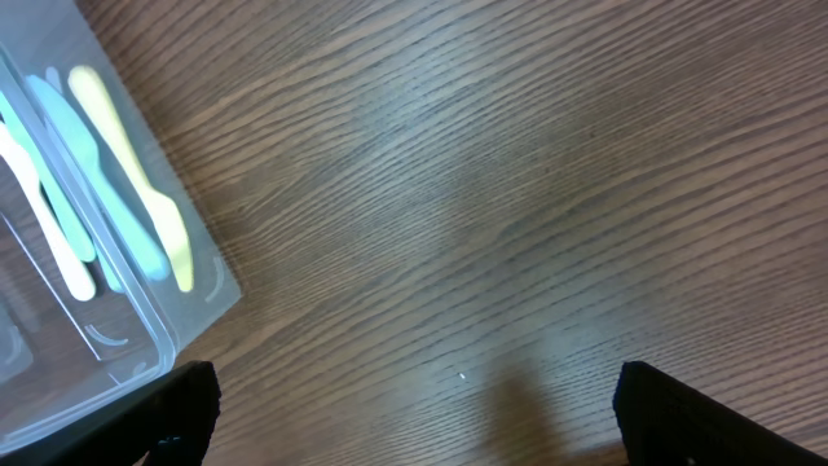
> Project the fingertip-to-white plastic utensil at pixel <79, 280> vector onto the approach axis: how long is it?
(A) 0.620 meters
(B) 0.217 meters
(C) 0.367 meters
B
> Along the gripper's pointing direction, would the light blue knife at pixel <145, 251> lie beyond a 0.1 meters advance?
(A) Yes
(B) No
A
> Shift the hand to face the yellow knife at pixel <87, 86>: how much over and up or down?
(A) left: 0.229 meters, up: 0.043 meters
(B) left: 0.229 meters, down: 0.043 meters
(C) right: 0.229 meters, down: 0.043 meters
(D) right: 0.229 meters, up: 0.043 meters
A
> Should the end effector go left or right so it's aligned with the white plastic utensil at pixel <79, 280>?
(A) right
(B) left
B
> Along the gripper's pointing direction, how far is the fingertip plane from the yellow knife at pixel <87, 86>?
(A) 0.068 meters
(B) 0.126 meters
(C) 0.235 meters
C
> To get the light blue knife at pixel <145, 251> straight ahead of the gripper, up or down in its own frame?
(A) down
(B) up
A
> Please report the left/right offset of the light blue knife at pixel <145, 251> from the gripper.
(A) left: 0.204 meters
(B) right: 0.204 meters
A
